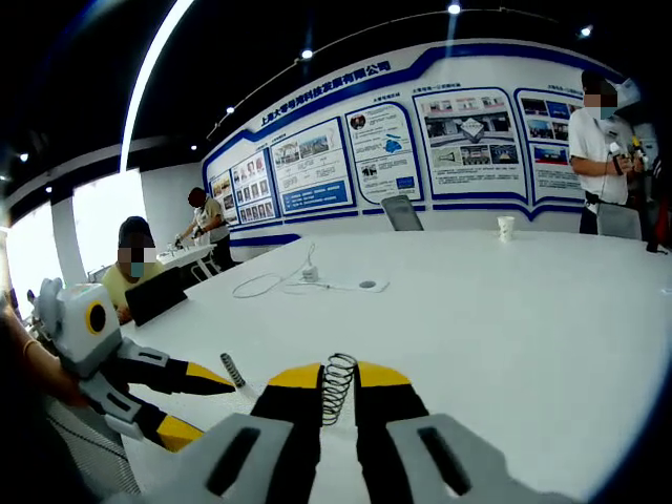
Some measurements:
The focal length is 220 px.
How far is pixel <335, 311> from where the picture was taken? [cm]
43.7 cm
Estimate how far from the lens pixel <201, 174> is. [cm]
401.5 cm
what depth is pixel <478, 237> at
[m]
0.744 m
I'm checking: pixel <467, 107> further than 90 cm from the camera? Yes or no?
Yes
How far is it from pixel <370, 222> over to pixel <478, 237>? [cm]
171.0 cm
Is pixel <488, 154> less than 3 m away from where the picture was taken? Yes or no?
Yes
